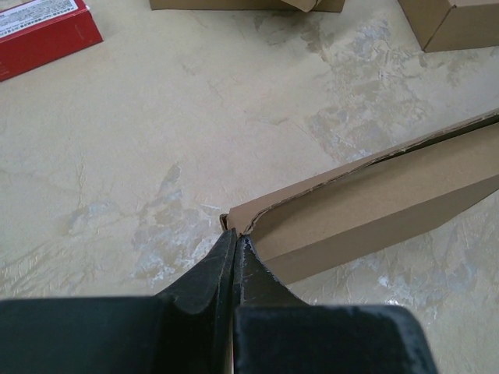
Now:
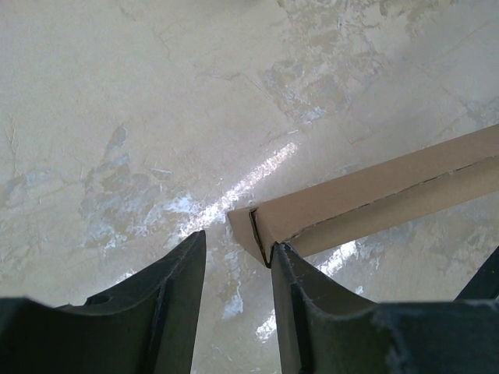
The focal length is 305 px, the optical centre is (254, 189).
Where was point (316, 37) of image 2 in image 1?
[359, 87]
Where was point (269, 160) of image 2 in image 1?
hidden
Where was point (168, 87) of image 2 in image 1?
[221, 131]
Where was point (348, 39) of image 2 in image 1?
[389, 88]
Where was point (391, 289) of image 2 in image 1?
[454, 343]
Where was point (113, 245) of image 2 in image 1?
[161, 277]
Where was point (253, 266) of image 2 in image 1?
hidden
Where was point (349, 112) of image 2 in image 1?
hidden
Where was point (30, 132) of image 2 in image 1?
[96, 169]
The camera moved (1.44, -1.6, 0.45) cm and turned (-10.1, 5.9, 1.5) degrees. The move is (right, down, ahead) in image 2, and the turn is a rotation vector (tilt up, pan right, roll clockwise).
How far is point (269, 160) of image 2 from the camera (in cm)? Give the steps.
In image 1: hidden, so can't triangulate
Estimated depth ≈ 29.9 cm
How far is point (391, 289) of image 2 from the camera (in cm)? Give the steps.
In image 1: (454, 343)
Lens distortion: small
Without the rotation = (454, 343) rotated by (10.1, -5.9, -1.5) degrees = (404, 270)
Shift in y = 270 - 289 = -19 px
Pixels from centre = 270 - 189 = 81 px
Depth = (focal length · move down - pixels from centre · move ahead) / shift = (305 · (-1.6) - 81 · 0.45) / (-19) = (-488 - 36.45) / (-19) = -524.45 / (-19) = 27.6 cm
